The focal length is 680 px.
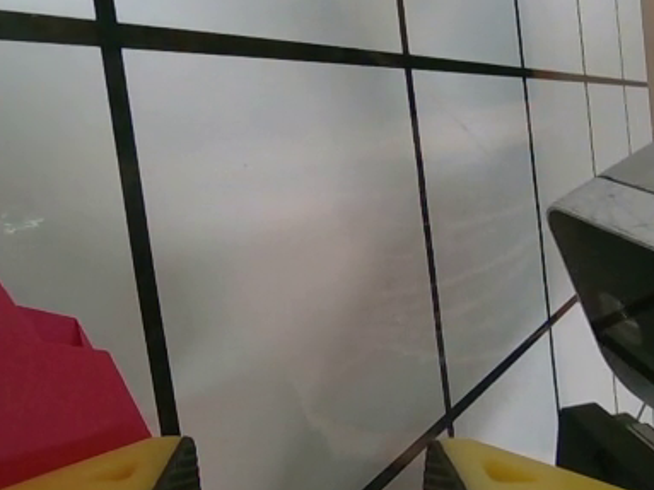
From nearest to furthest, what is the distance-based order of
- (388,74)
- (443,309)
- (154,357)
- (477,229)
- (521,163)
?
(154,357)
(388,74)
(443,309)
(477,229)
(521,163)

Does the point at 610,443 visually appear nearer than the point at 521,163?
Yes

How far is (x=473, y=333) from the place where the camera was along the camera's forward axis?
0.697 feet

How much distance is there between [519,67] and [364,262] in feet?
0.459

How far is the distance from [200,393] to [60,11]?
6.4 centimetres

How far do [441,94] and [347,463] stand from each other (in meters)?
0.109

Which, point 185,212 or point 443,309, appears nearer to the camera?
point 185,212

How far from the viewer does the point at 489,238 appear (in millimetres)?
227

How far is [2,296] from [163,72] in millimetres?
46

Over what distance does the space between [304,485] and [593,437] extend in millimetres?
63

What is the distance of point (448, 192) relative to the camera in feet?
0.660

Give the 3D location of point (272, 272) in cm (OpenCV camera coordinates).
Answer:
(-1.1, 0.5, 13.2)

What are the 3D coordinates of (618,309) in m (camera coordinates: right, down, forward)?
(0.049, 0.011, 0.116)

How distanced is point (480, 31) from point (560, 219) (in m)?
0.133

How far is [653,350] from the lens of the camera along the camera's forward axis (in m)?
0.114

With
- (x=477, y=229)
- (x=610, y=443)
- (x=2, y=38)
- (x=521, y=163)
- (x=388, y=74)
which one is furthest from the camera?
(x=521, y=163)

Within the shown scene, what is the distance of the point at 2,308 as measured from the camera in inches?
3.31

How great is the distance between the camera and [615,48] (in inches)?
16.22

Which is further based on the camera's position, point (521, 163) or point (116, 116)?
point (521, 163)

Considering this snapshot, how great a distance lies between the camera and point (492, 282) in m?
0.227

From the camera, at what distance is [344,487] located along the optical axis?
0.149m

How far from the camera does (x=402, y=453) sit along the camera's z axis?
0.172m

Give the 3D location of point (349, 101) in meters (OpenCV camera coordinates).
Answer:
(0.005, -0.034, 0.157)
